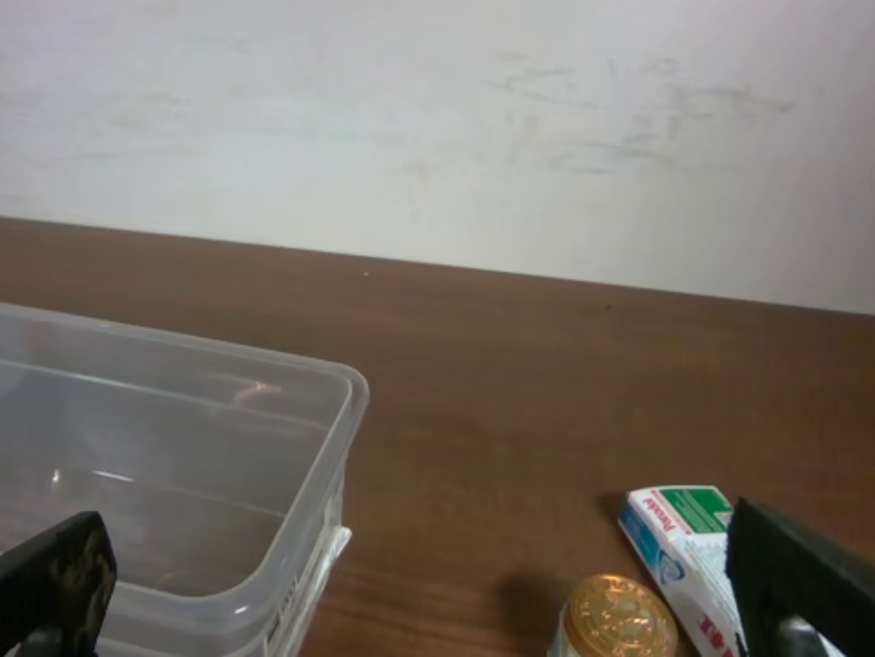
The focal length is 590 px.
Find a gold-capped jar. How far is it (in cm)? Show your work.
Position in the image: (617, 623)
Opposite edges: (560, 615), (669, 615)
Apparent span = 669 - 560 = 109 px
Physical span ≈ 4.1 cm
Distance from the camera = focal length × physical span / apparent span = 590 × 4.1 / 109 = 22.2 cm
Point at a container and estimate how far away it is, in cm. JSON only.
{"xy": [66, 413], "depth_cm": 32.0}
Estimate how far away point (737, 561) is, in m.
0.084
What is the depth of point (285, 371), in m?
0.271
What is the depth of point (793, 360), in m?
0.509
